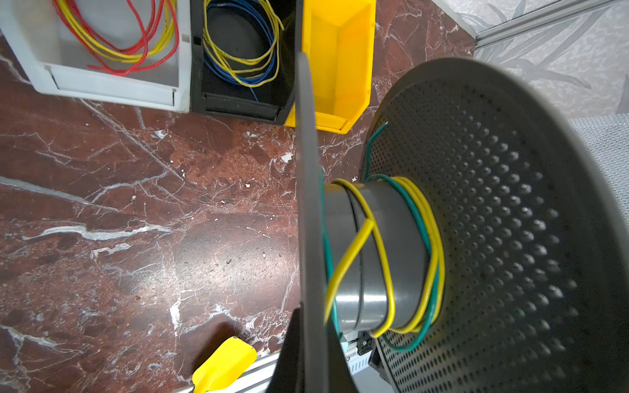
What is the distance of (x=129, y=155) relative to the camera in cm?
26.0

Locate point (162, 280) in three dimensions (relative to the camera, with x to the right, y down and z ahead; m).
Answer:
(-0.203, 0.107, 0.296)

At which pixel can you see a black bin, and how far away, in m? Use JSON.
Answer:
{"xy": [238, 105], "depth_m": 0.279}

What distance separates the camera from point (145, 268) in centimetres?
28.5

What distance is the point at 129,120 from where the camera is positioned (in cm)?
25.6

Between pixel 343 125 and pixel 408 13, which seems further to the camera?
pixel 408 13

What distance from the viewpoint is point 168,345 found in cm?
31.2

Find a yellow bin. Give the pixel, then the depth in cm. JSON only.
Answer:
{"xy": [354, 68], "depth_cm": 35.8}

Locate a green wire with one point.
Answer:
(420, 224)

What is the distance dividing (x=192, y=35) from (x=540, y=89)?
802mm

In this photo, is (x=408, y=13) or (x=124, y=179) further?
(x=408, y=13)

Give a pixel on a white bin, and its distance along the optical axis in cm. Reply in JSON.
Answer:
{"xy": [102, 85], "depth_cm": 21.2}

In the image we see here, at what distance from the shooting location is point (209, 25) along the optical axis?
0.923 feet

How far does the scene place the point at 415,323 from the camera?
102mm

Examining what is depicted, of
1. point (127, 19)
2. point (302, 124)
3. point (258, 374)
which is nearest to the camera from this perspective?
point (302, 124)

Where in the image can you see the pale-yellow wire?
(382, 251)

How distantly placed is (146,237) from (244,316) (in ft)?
0.630

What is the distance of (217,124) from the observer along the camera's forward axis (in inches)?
12.02

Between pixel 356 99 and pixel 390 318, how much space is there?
1.067ft

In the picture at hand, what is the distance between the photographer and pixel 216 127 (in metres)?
0.305

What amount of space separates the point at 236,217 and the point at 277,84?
0.193 meters

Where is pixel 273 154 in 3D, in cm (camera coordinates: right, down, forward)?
(-6.5, -6.3, 35.5)
